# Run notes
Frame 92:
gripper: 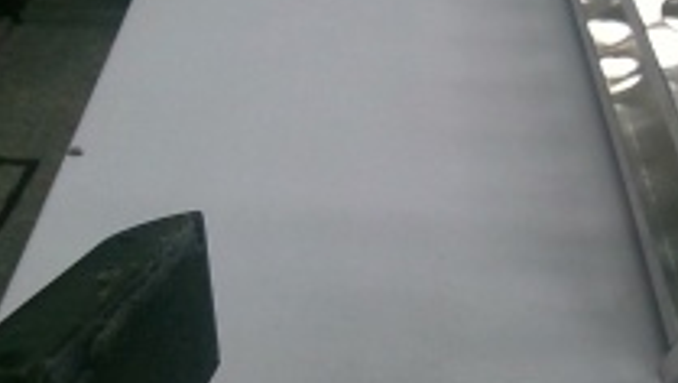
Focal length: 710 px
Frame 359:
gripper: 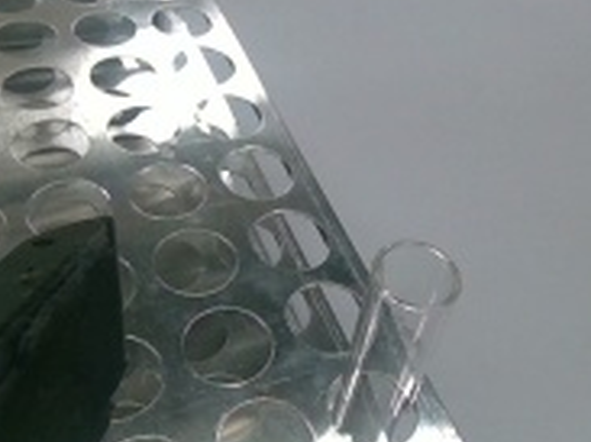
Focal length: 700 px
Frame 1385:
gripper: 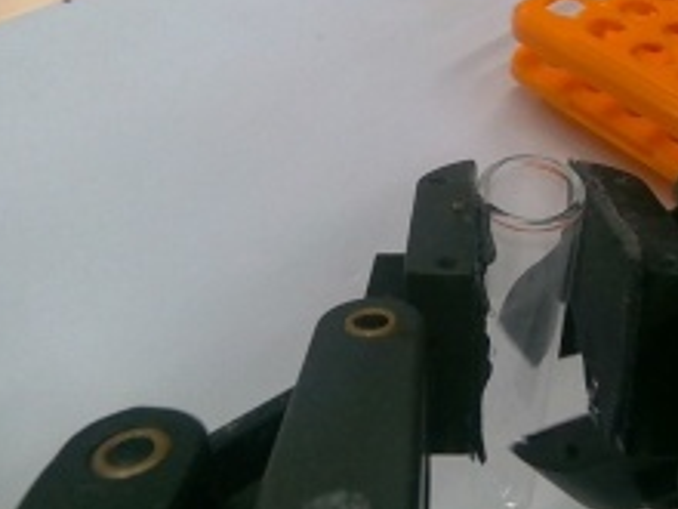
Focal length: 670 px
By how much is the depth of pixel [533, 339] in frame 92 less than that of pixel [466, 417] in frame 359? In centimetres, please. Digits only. 5.6
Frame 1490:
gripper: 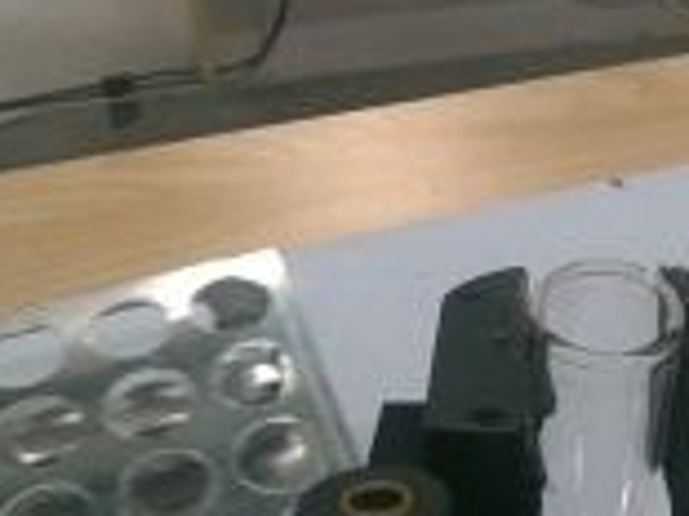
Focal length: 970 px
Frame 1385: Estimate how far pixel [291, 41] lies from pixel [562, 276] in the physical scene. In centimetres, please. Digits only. 27.8
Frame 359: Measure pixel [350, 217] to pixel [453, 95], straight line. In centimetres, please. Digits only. 10.2
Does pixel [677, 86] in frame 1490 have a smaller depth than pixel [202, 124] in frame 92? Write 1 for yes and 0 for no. 0
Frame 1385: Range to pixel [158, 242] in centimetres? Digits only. 27.2
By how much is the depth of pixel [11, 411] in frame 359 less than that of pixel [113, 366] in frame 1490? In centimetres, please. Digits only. 15.8
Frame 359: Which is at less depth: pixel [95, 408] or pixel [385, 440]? pixel [95, 408]
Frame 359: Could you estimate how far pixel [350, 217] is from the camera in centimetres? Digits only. 27.7
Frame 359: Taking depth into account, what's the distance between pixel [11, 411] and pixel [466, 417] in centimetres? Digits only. 18.3
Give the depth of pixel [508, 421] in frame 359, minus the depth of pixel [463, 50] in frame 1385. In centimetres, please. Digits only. -10.6
